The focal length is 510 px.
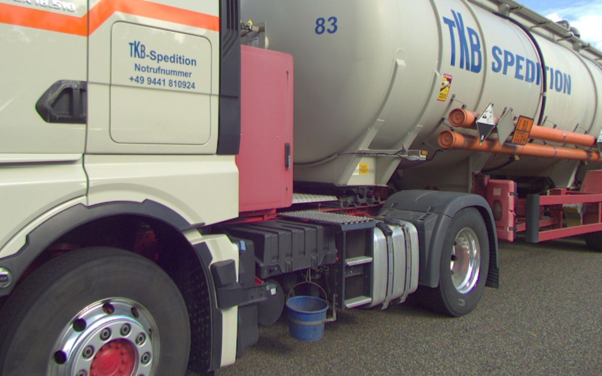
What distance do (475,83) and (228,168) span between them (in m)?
3.16

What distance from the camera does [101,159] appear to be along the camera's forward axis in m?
2.34

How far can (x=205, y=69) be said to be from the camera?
2717 mm

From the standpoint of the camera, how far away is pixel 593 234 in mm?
8476

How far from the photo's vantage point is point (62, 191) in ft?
7.00

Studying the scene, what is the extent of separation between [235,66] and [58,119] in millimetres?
1412

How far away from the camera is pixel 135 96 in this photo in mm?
2407

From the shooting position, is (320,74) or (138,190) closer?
(138,190)

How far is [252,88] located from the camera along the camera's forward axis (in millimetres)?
3372

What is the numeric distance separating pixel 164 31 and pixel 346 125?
7.55 ft

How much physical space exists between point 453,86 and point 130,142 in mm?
3642

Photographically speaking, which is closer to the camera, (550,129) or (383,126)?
(383,126)

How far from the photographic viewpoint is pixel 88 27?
7.21 feet

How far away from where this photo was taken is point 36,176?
206 centimetres

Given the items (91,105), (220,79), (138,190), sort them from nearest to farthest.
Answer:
1. (91,105)
2. (138,190)
3. (220,79)

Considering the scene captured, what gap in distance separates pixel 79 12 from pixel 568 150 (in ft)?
22.1

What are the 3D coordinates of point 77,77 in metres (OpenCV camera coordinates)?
(-1.02, -0.48, 2.19)

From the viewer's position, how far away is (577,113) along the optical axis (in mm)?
7673

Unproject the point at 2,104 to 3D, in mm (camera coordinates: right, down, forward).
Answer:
(-1234, -328, 1962)

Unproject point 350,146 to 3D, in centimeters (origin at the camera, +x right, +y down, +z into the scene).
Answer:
(45, -37, 478)

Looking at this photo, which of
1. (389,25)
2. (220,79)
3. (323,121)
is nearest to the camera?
(220,79)

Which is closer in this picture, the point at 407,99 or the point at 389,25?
the point at 389,25

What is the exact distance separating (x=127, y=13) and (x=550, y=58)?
20.1 feet
